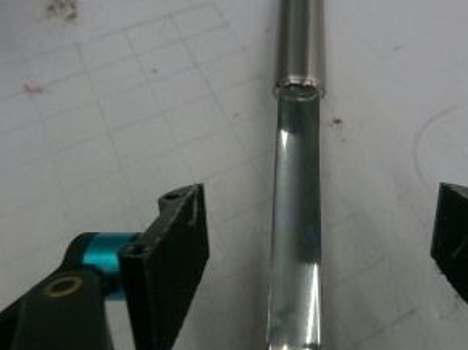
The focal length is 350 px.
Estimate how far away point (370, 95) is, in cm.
15.9
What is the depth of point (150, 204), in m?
0.134
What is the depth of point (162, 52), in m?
0.170
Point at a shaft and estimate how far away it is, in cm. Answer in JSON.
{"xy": [294, 200], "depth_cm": 12.0}
